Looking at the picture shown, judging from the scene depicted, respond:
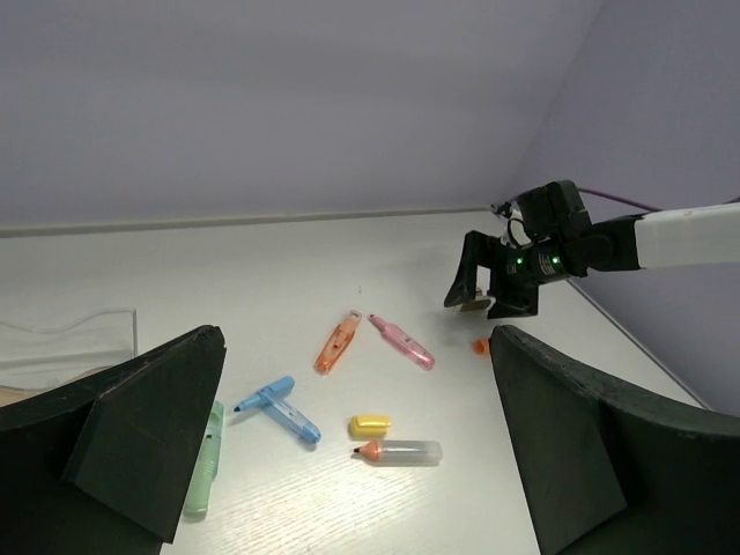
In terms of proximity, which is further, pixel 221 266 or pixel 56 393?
pixel 221 266

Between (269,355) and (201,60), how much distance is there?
40.3 centimetres

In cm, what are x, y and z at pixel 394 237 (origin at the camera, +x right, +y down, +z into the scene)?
(4.0, -8.7, 84.9)

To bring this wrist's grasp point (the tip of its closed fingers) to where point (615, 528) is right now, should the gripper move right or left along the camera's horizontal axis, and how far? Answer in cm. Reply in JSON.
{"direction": "right", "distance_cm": 4.7}

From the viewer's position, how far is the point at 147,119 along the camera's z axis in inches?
24.34

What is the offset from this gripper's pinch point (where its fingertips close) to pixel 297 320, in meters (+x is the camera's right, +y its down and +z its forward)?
(-0.098, 0.034, 0.471)

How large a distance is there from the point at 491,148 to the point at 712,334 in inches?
21.21

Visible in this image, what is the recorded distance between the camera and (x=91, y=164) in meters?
0.624

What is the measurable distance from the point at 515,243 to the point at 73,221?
642 mm

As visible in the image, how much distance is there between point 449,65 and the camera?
0.784 m

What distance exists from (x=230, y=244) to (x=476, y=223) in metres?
0.531

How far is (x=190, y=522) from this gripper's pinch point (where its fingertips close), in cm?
35.6

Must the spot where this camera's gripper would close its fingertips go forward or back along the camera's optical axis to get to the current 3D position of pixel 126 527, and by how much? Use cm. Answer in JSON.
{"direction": "back", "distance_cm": 5.6}

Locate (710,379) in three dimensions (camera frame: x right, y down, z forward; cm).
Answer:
(57.3, 16.3, 76.1)

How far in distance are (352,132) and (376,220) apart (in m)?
0.174

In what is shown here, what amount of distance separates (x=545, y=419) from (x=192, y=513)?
40.3cm

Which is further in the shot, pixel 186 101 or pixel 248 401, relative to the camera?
pixel 186 101

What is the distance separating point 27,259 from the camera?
0.571 metres

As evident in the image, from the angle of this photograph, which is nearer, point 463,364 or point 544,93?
point 463,364

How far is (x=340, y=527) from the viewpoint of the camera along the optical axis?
433mm

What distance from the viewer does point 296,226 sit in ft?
2.598

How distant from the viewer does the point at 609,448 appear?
0.251ft

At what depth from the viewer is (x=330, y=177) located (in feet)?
2.715

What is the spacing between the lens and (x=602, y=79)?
854mm

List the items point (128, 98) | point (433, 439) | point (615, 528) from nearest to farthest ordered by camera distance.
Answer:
1. point (615, 528)
2. point (433, 439)
3. point (128, 98)

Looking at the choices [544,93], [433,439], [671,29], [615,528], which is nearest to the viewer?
[615,528]

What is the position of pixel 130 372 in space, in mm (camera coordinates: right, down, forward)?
(-54, 20, 100)
